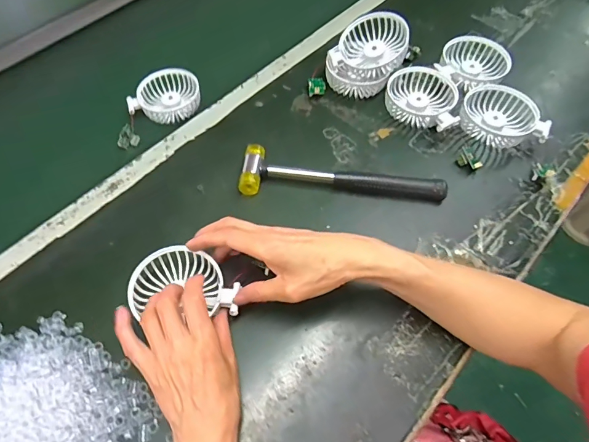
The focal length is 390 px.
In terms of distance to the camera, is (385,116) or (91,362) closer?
(91,362)

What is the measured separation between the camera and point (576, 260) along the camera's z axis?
1.249 m

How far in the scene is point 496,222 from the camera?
1.540 feet

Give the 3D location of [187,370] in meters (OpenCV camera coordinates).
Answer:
(-0.087, 0.120, 0.314)

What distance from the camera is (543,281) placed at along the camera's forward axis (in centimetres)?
122.4

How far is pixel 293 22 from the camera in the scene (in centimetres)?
132.3

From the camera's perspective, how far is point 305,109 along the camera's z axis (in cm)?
54.9

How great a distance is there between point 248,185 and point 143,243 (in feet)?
0.451

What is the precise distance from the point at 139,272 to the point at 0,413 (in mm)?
160

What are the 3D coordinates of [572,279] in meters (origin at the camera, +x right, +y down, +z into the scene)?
(0.815, 0.170, 1.228)

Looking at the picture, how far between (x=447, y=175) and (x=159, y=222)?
355mm

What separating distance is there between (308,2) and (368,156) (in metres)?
1.006

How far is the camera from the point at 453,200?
1.591ft

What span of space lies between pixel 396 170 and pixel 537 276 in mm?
980

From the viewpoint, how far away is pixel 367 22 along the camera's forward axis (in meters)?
0.552

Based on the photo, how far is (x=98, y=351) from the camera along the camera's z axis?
37.2 centimetres

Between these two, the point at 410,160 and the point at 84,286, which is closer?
the point at 84,286

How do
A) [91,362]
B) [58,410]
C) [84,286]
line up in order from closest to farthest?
[58,410]
[91,362]
[84,286]

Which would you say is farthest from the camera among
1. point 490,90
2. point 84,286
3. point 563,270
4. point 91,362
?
point 563,270

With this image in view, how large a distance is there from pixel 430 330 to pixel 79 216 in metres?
0.419

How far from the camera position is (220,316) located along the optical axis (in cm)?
38.2

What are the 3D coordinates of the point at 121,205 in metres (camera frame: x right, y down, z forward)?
(-0.208, -0.019, 0.461)

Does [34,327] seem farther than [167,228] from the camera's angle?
No
